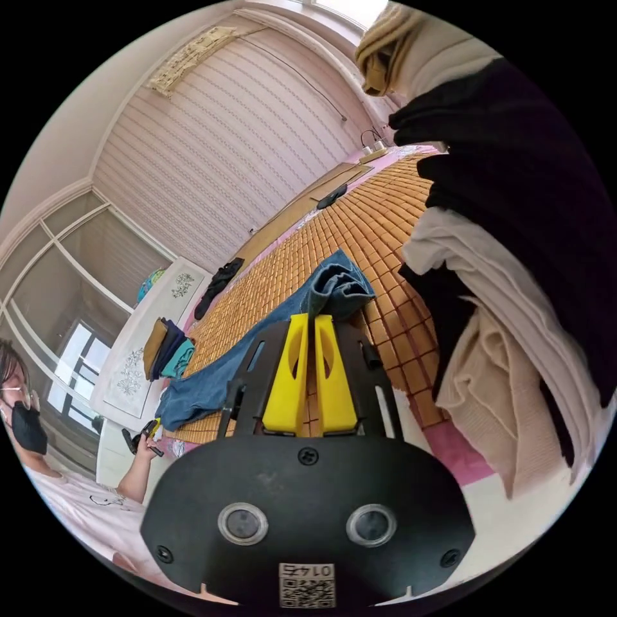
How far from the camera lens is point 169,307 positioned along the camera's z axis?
1.523 meters

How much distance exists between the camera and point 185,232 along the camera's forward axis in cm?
173.3

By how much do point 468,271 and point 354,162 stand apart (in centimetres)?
150.9

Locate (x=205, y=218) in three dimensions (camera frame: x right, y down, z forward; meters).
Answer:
(-1.202, -1.101, 1.671)

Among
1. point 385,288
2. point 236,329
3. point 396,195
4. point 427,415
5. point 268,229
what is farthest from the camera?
point 268,229

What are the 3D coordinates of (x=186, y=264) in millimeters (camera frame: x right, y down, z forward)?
(-1567, -639, 1906)

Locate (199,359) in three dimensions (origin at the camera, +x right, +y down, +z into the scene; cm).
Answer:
(-54.8, 21.7, 77.3)

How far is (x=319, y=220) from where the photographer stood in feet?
2.314

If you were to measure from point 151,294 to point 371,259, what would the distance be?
204.4 centimetres

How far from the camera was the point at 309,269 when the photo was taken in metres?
0.513

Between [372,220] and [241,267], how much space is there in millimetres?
1086

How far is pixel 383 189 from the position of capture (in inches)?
19.87

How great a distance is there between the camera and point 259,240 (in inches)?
53.68

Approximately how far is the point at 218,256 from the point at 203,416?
6.910 ft

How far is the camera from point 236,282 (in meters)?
1.093

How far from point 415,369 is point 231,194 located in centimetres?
213.0

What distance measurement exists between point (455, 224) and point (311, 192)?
1.458 m

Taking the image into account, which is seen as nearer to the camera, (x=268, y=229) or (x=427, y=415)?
(x=427, y=415)

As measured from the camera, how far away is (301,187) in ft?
5.159

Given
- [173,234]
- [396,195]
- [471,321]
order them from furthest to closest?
[173,234], [396,195], [471,321]

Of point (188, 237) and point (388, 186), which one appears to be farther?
point (188, 237)

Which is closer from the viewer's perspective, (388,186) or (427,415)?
(427,415)

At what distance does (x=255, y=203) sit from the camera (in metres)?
1.648
